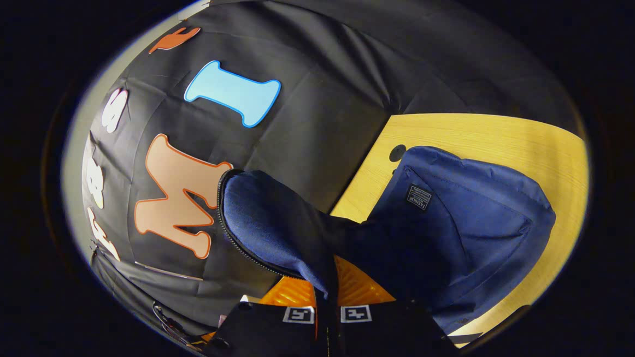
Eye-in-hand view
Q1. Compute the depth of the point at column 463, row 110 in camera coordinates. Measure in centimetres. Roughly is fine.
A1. About 48 cm.

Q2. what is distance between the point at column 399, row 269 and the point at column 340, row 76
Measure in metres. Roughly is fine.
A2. About 0.66 m.

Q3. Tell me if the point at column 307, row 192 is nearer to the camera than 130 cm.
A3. Yes.

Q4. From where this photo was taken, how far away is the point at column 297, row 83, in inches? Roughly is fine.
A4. About 19 in.

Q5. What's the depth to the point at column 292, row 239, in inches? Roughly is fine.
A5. About 4 in.

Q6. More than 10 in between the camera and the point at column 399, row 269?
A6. No.

